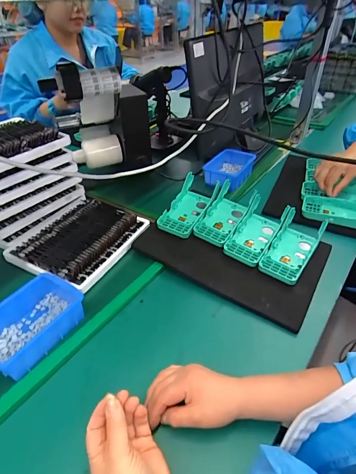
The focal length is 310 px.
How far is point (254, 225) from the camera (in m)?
0.619
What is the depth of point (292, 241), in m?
0.585
